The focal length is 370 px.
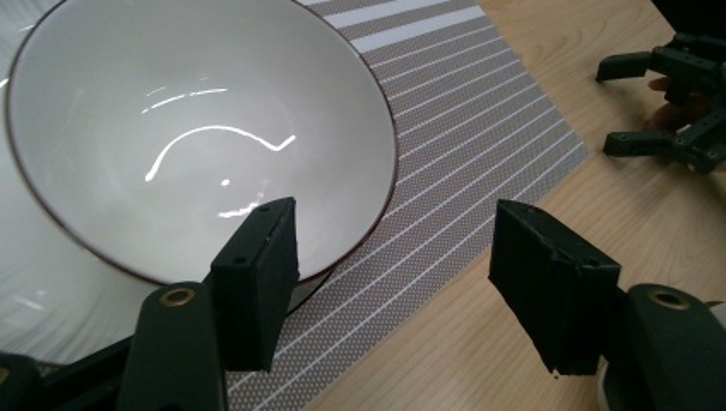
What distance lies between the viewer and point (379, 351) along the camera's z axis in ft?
0.60

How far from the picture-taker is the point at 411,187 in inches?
8.93

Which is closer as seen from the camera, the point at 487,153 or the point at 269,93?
the point at 269,93

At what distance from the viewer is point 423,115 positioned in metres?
0.25

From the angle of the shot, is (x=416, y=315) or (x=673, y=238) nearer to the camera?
(x=416, y=315)

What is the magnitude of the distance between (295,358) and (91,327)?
0.08m

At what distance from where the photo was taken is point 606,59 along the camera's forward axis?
1.121ft

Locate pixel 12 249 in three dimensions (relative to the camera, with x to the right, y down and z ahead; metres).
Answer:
(-0.132, 0.016, 0.139)

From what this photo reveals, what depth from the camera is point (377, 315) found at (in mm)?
189

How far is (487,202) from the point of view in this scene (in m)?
0.25

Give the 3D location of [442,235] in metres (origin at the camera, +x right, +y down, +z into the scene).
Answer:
(0.048, 0.018, 0.223)

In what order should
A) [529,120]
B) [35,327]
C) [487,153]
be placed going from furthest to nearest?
[529,120]
[487,153]
[35,327]

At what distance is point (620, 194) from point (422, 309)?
22.4cm

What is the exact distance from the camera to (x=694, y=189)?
36.0 cm

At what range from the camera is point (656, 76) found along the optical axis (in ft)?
1.34

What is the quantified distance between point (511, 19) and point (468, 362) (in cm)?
30.3

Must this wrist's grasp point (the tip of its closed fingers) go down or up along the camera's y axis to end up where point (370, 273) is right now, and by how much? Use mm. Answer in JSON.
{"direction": "down", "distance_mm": 28}

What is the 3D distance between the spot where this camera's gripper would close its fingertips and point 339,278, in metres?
0.08

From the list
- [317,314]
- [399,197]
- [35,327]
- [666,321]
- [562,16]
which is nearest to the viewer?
[666,321]

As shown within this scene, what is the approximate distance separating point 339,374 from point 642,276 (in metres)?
0.25

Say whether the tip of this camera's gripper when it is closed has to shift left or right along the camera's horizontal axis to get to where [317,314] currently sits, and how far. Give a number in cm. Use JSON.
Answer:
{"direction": "left", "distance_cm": 3.1}

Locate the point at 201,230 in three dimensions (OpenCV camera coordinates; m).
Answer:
(-0.073, 0.011, 0.167)

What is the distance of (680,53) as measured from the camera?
1.061 ft

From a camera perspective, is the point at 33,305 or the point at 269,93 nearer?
the point at 33,305

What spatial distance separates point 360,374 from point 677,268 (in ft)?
0.96

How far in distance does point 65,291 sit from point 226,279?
114 mm

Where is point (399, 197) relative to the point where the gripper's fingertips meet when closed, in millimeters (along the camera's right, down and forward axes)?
(12, -12, 107)
